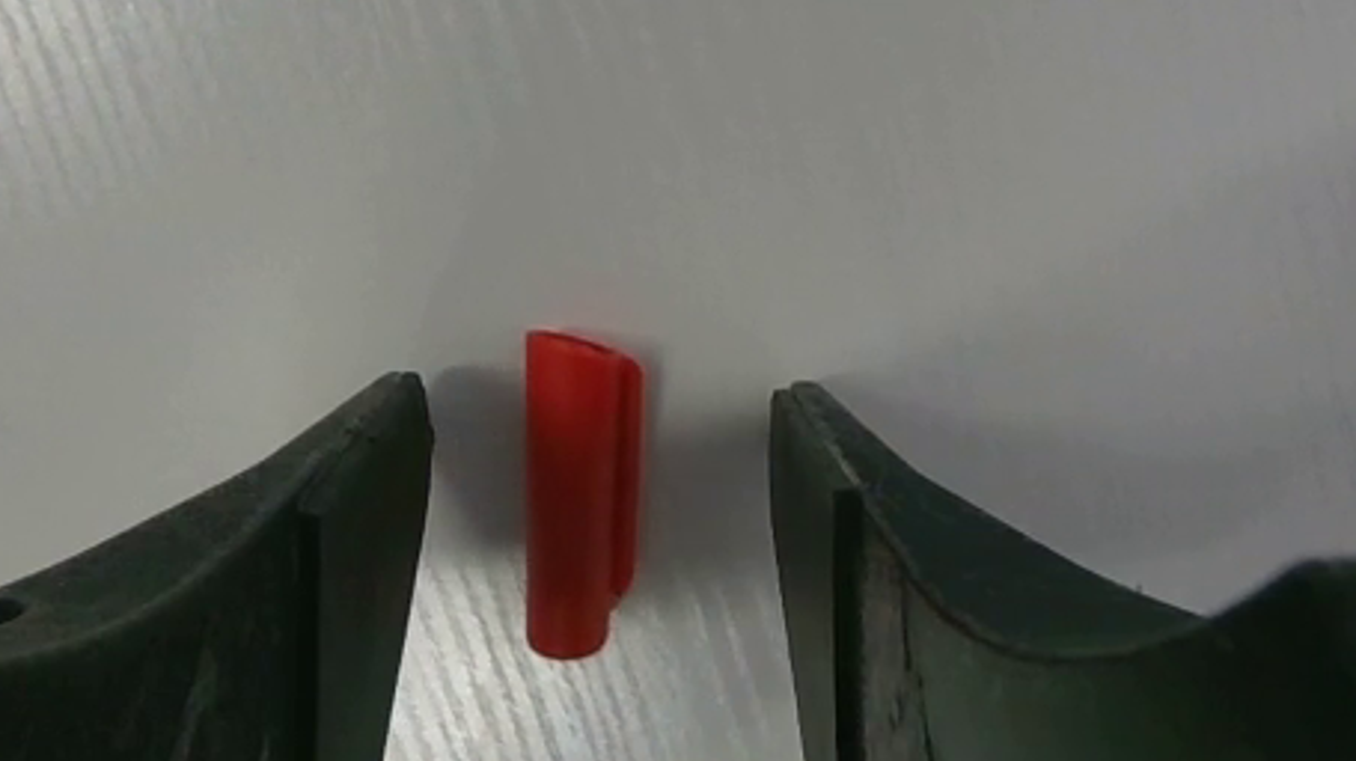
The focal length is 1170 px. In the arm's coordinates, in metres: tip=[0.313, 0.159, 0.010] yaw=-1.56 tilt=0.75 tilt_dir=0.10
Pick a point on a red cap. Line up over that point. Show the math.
Red cap: at (581, 494)
Spot straight below the gripper: (619, 394)
Offset right in the image ≈ -0.004 m
Offset up in the image ≈ -0.012 m
Image right, in the arm's axes = (cos(yaw), sin(yaw)) = (cos(-1.56), sin(-1.56)) = (0.011, -1.000)
Image up, in the arm's axes = (-sin(yaw), cos(yaw)) = (1.000, 0.011)
Move = offset right × image right + offset up × image up = -0.004 × (0.011, -1.000) + (-0.012) × (1.000, 0.011) = (-0.012, 0.004) m
Goal = tip + move = (0.313, 0.159) + (-0.012, 0.004) = (0.301, 0.163) m
Length of the move = √((-0.012)² + 0.004²) = 0.013 m
Already lined up (within 0.02 m)? 0.013 < 0.02, so yes
